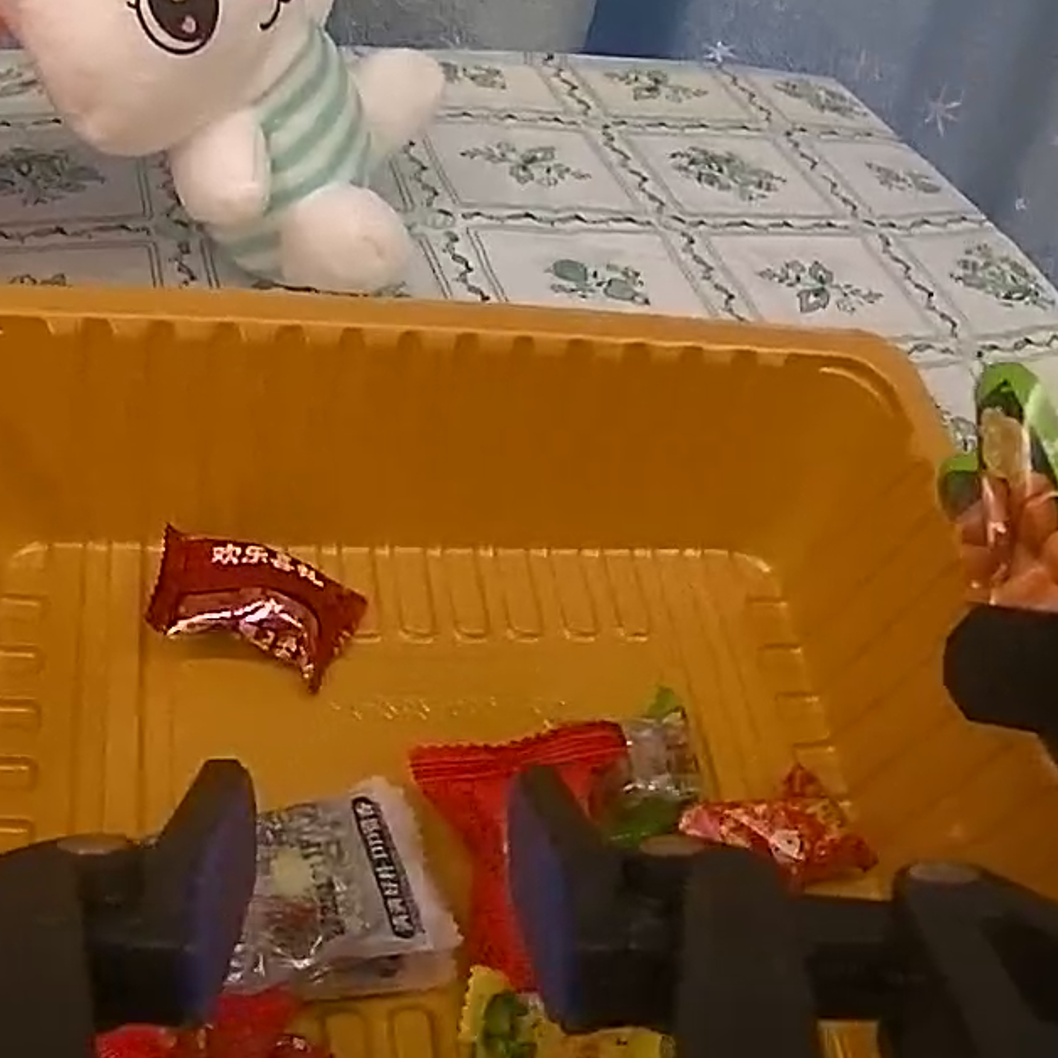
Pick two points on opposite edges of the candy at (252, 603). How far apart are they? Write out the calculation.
Actual size: about 5.0 cm
Opposite edges: (160, 570), (350, 639)
Size in the image = sqrt((350 - 160)^2 + (639 - 570)^2) = 202 px
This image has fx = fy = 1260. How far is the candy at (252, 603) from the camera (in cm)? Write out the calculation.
Depth = focal length * actual size / size in the image = 1260 * 5.0 / 202 = 31.2 cm
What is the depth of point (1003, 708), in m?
0.168
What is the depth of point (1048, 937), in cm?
8.1
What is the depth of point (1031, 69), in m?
0.699
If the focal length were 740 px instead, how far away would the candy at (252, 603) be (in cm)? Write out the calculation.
Depth = focal length * actual size / size in the image = 740 * 5.0 / 202 = 18.3 cm
